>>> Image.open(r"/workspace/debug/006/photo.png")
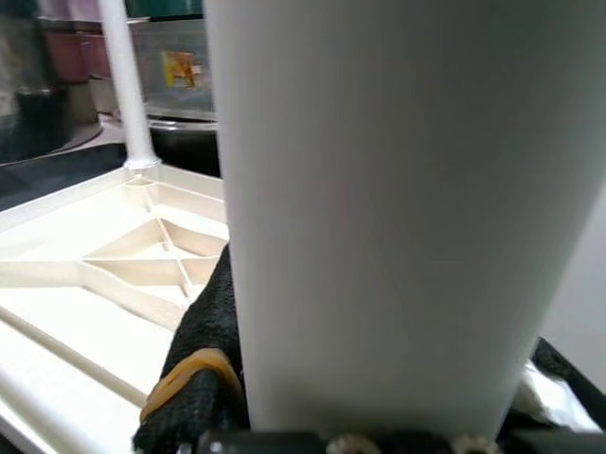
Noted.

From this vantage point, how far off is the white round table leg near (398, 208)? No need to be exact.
Roughly 5 cm.
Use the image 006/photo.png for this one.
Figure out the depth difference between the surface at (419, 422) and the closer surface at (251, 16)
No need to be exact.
by 2 cm
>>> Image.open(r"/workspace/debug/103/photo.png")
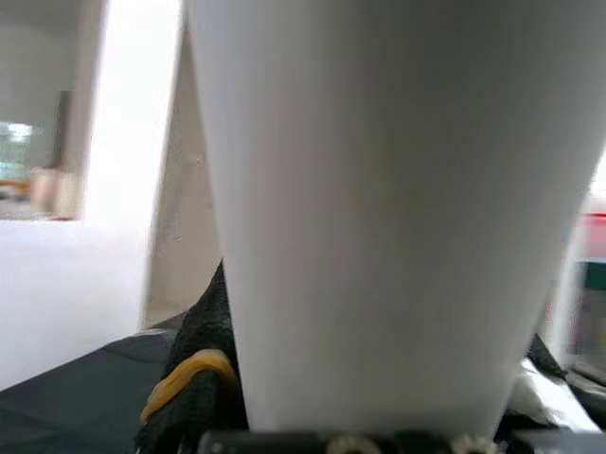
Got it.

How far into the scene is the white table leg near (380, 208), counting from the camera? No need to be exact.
Close to 5 cm.
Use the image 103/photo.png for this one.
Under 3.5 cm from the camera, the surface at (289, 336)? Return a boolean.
False
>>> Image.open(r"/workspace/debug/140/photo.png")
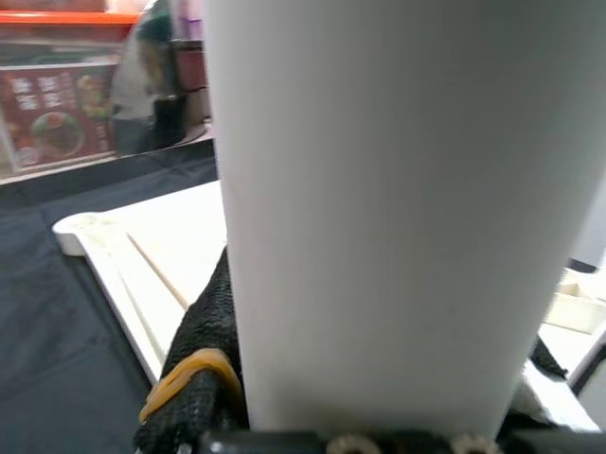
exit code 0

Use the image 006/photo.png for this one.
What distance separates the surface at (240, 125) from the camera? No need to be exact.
5 cm from the camera.
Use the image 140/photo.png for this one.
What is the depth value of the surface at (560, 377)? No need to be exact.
Looks like 7 cm.
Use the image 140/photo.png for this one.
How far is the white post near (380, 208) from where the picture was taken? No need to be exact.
About 5 cm.
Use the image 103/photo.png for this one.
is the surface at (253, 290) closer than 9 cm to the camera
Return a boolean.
True
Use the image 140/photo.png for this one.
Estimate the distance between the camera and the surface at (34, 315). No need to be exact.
That's 33 cm.
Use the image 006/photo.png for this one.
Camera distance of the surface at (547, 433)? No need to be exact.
Maybe 6 cm.
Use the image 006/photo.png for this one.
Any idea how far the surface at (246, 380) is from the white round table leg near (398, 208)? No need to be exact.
My estimate is 4 cm.
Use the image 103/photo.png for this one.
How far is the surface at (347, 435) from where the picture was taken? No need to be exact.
6 cm.
